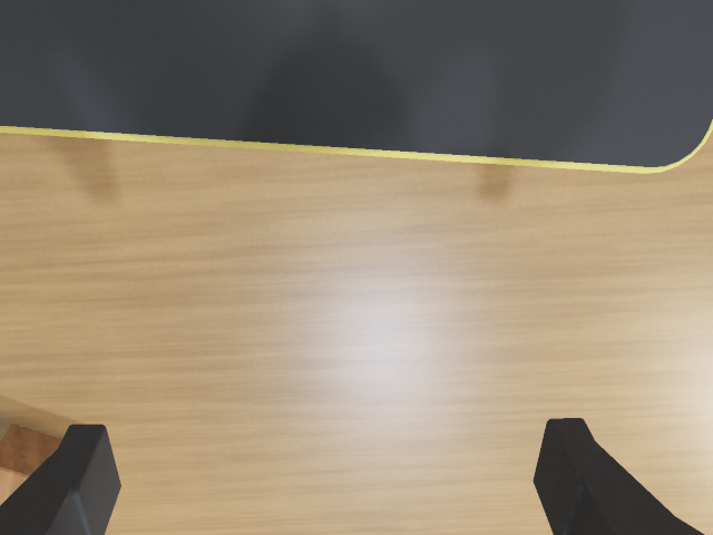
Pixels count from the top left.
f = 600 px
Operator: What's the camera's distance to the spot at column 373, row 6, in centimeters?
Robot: 10.6 cm
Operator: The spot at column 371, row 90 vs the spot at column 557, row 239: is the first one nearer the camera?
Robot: yep
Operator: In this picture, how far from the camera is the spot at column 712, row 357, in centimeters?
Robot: 16.2 cm
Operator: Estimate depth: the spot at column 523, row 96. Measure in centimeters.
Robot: 11.5 cm
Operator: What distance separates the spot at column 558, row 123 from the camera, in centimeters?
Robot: 11.9 cm
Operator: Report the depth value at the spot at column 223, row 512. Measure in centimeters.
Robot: 18.7 cm
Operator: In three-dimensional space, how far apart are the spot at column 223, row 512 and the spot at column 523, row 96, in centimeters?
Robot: 15.0 cm
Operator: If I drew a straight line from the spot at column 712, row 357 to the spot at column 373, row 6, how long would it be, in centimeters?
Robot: 12.6 cm
